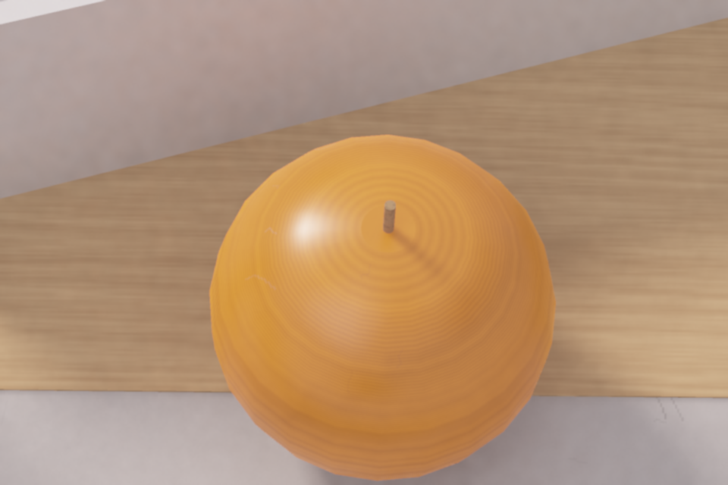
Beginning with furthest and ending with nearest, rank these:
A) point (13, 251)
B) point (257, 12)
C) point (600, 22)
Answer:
point (600, 22)
point (13, 251)
point (257, 12)

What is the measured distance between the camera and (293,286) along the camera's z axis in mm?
307

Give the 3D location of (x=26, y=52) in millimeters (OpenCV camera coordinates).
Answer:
(-85, -48, 348)

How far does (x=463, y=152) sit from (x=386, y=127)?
0.02 m

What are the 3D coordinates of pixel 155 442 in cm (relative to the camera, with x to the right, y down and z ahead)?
(-5.5, 5.3, 36.5)

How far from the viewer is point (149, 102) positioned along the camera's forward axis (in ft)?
1.25

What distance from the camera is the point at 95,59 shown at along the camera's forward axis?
358mm

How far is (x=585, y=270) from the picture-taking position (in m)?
0.39

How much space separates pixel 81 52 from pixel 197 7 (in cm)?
3.2

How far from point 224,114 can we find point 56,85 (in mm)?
53

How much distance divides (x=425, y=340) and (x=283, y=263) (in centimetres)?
3.6

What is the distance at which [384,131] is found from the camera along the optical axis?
413 millimetres

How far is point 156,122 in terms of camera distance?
39.1 centimetres

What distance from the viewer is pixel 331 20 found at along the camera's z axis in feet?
1.23

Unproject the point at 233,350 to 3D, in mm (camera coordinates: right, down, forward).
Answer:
(-30, 25, 319)

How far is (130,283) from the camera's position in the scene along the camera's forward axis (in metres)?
0.39

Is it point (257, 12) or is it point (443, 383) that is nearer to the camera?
point (443, 383)

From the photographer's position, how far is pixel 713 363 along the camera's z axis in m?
0.38

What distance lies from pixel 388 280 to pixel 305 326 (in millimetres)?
21

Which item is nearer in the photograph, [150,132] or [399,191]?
[399,191]

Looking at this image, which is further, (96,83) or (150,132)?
(150,132)

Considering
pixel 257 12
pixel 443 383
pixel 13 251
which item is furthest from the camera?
pixel 13 251

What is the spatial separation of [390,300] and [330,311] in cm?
1.4
